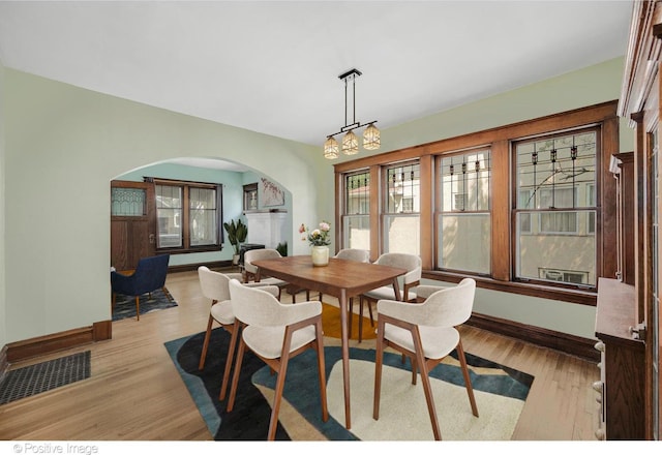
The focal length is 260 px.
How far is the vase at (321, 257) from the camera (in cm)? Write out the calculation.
Endpoints: (320, 245), (320, 266)
Real size ≈ 21.5 cm
Size in the image = 266 − 245 = 21 px
Depth = focal length × real size / size in the image = 260 × 21.5 / 21 = 266.2 cm
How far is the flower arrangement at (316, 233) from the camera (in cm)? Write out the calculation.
Endpoints: (298, 232), (330, 232)
Real size ≈ 32.7 cm
Size in the image = 330 − 298 = 32 px
Depth = focal length × real size / size in the image = 260 × 32.7 / 32 = 265.7 cm
